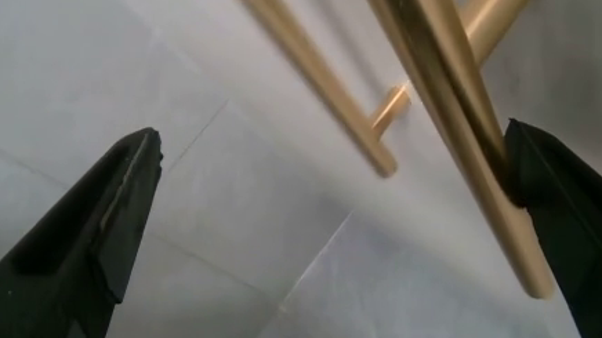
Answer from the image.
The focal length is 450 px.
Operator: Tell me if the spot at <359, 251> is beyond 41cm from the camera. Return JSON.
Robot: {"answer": true}
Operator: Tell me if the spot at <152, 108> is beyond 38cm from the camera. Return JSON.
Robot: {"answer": true}
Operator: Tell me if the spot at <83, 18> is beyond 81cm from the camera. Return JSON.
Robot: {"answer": false}
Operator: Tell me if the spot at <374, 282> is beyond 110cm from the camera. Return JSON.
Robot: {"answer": false}
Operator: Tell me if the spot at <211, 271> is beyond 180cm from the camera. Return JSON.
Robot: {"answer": false}
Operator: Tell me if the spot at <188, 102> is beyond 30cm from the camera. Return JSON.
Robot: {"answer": true}
